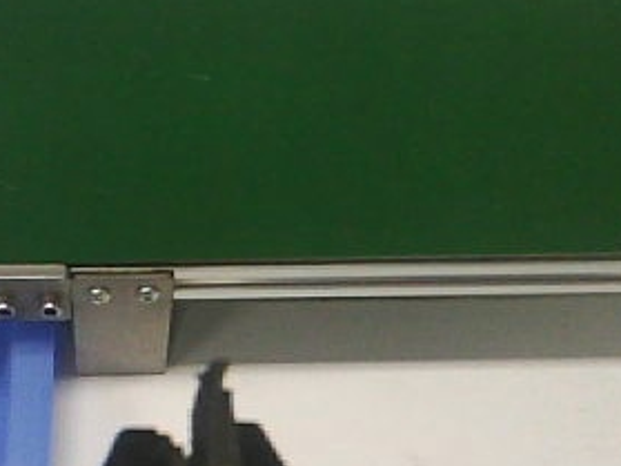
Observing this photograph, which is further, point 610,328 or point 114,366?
point 610,328

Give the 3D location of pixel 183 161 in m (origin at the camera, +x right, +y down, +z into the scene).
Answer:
(-0.043, -0.024, 0.369)

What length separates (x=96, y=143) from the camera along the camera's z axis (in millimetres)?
368

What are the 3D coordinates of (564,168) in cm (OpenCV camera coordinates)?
(8.7, -2.2, 39.1)

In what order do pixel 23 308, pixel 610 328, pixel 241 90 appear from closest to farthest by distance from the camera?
pixel 23 308 < pixel 241 90 < pixel 610 328

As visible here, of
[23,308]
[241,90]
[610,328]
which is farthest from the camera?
[610,328]

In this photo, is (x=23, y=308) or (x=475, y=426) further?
(x=475, y=426)

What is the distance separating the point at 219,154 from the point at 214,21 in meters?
0.063

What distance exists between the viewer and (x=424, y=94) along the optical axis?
0.401 m

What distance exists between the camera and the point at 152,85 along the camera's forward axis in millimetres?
386

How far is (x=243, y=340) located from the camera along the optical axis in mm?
417

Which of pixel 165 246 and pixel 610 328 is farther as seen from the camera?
pixel 610 328

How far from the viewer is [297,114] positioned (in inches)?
15.28

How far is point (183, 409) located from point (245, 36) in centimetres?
13.9

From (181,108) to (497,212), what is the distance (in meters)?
0.114

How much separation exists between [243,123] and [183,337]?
0.086 meters

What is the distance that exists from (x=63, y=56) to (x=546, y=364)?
8.51 inches

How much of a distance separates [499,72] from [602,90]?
1.46 inches

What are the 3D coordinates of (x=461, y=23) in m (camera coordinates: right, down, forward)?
(0.056, -0.079, 0.424)

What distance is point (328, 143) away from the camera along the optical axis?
1.255 feet

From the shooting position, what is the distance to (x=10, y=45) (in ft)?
1.271

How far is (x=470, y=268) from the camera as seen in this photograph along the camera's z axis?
369 mm

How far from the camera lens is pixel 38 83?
38.0 centimetres
